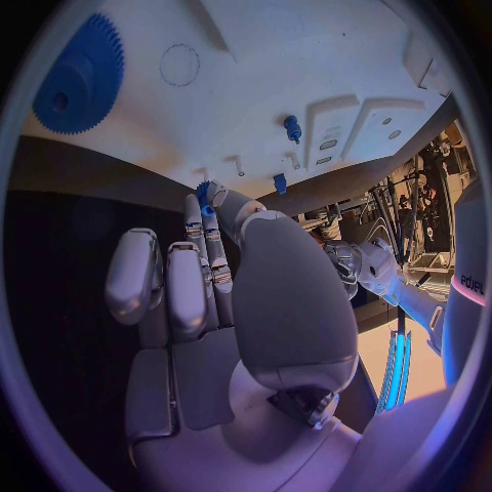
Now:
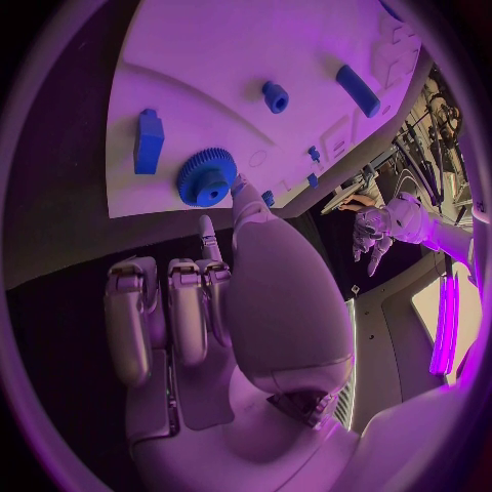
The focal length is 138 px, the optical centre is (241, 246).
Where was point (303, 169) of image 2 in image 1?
[272, 158]
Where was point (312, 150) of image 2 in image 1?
[292, 120]
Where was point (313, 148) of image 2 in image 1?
[294, 118]
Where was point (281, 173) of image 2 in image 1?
[234, 140]
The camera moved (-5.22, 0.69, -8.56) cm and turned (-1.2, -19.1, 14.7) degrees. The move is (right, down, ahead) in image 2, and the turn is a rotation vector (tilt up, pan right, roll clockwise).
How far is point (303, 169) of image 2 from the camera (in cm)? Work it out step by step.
Match in image 1: (272, 158)
Lens distortion: too large to triangulate
Depth by eye ≈ 22.4 cm
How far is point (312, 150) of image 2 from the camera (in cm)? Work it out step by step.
Match in image 1: (292, 120)
Lens distortion: too large to triangulate
Depth by eye ≈ 17.0 cm
